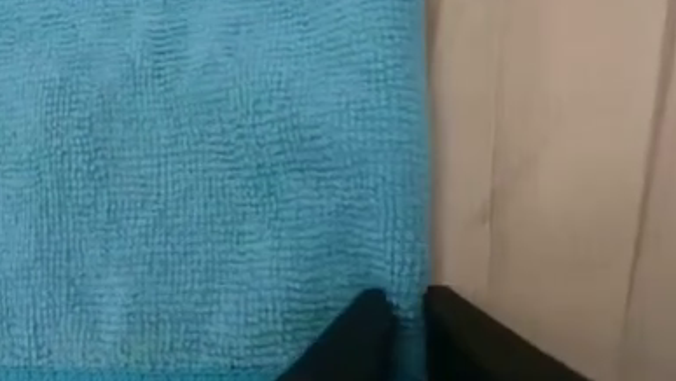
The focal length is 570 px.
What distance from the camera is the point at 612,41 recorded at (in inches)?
3.61

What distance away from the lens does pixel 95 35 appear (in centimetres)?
12.0

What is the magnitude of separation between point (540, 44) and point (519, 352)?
51 mm

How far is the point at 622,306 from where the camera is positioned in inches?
3.39

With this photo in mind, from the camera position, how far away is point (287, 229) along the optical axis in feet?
0.34

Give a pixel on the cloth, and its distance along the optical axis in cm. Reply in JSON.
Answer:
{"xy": [409, 334], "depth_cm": 9.7}

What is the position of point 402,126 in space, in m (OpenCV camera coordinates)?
(0.011, -0.011, 0.100)

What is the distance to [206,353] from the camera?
0.343ft

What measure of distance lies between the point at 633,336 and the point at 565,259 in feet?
0.05

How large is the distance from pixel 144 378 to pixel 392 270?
0.05m

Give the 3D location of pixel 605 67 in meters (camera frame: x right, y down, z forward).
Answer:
(0.043, -0.020, 0.092)

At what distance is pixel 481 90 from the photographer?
0.316ft

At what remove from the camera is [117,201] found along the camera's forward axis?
11.4 centimetres

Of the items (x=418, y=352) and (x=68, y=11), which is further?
(x=68, y=11)

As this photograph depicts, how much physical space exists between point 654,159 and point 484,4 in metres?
0.04

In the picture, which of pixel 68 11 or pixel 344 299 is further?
pixel 68 11

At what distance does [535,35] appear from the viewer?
9.5cm
